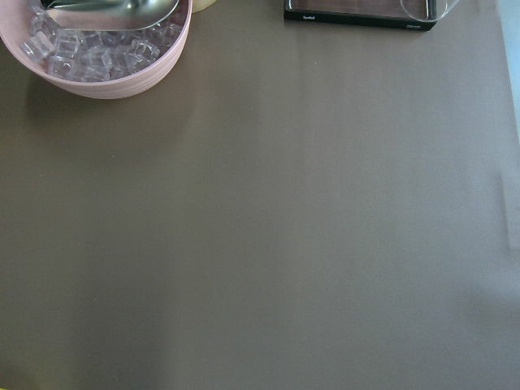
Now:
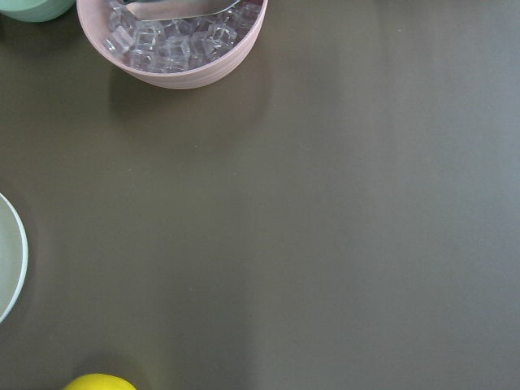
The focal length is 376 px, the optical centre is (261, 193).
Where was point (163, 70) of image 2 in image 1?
[83, 78]
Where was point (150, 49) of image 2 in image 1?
[72, 56]
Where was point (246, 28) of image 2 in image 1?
[169, 46]
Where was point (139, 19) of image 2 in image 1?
[61, 26]
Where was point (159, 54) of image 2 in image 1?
[80, 62]
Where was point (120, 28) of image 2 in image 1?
[40, 33]
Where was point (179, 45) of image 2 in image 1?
[100, 55]
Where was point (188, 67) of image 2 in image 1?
[110, 77]
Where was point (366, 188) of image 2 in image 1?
[278, 205]
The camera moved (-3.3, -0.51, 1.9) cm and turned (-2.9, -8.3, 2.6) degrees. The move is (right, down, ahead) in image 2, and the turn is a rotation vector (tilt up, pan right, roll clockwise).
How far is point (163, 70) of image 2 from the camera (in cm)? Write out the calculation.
In image 1: (83, 78)
Lens distortion: small
With the camera's turn undone = (83, 78) rotated by (2.9, 8.3, -2.6) degrees = (138, 71)
Parallax in x = 138 − 163 = -25 px
Pixels from centre = 138 − 261 = -123 px
Depth = (focal length × move right − pixels from centre × move ahead) / parallax = (376 × (-3.3) − (-123) × 1.9) / (-25) = (-1240.8 − (-233.7)) / (-25) = -1007.1 / (-25) = 40.3 cm
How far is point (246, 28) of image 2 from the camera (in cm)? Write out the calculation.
In image 1: (169, 46)
Lens distortion: small
With the camera's turn undone = (169, 46) rotated by (2.9, 8.3, -2.6) degrees = (217, 31)
Parallax in x = 217 − 246 = -29 px
Pixels from centre = 217 − 261 = -44 px
Depth = (focal length × move right − pixels from centre × move ahead) / parallax = (376 × (-3.3) − (-44) × 1.9) / (-29) = (-1240.8 − (-83.6)) / (-29) = -1157.2 / (-29) = 39.9 cm
